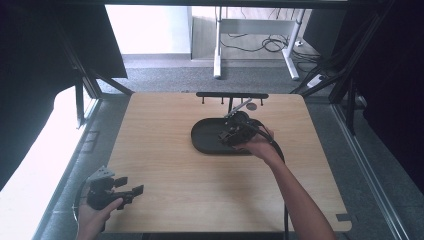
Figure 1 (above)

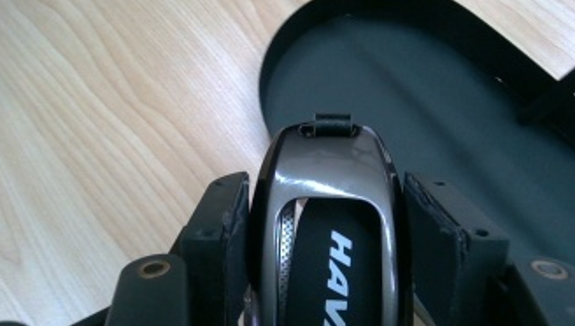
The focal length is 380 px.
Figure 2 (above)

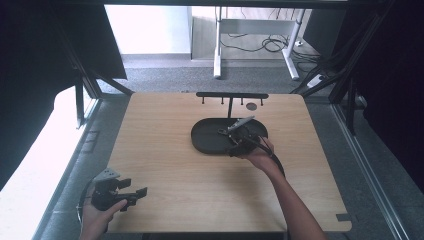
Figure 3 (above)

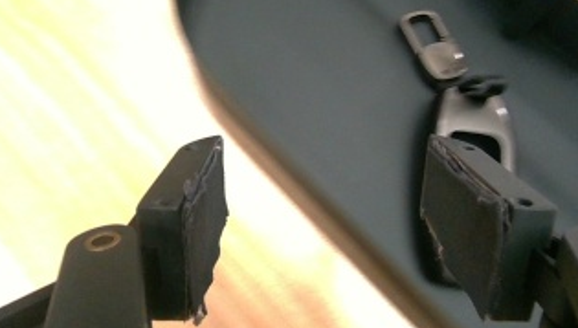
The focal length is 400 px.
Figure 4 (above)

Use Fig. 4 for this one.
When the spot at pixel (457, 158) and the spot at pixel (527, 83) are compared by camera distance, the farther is the spot at pixel (527, 83).
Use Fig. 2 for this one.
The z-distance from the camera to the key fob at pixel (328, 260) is 8 cm.
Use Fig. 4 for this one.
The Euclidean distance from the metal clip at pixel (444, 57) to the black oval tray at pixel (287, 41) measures 8 cm.
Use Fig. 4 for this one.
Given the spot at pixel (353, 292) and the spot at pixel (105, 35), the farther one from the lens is the spot at pixel (105, 35).
